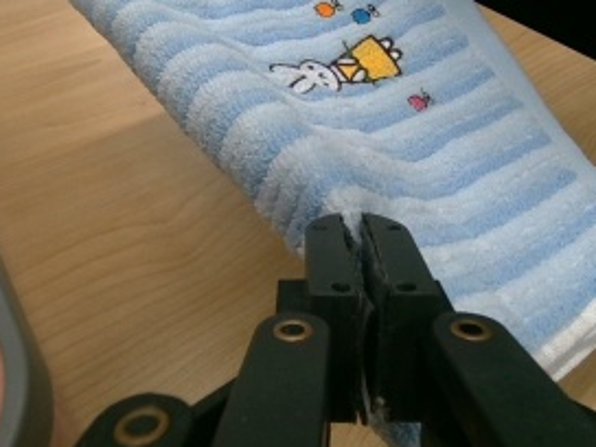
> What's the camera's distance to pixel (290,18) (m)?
0.198 metres
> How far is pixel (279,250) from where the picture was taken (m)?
0.229 metres
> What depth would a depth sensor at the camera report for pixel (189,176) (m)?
0.259 metres
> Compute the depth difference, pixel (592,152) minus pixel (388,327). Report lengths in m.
0.213 metres
